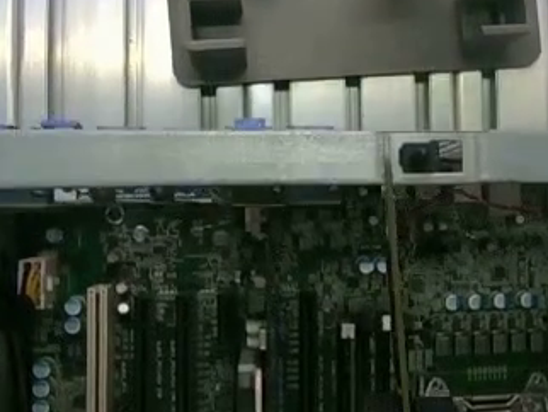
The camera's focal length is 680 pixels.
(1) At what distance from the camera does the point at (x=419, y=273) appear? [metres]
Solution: 0.353 metres
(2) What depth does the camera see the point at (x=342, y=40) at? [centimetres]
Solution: 36.6 centimetres
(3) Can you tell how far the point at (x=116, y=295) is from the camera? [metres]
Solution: 0.347 metres
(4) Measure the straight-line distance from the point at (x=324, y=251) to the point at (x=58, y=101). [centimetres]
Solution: 16.1 centimetres
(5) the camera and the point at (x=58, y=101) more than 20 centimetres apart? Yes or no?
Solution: yes
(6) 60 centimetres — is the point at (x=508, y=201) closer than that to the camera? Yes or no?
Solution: yes
